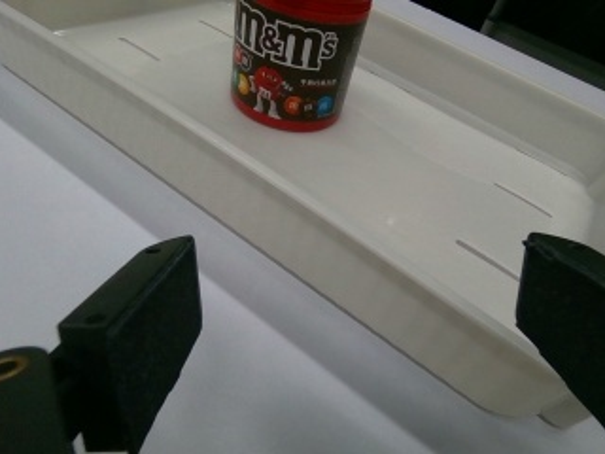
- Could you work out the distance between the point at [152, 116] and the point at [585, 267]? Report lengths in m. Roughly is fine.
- About 0.15 metres.
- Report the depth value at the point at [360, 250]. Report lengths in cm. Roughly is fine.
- About 13 centimetres.
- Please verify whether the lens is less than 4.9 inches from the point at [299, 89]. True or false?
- False.
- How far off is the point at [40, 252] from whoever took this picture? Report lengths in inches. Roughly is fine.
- About 6 inches.
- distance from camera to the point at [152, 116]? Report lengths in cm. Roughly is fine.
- About 16 centimetres.
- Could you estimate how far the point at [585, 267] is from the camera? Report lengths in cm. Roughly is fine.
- About 8 centimetres.
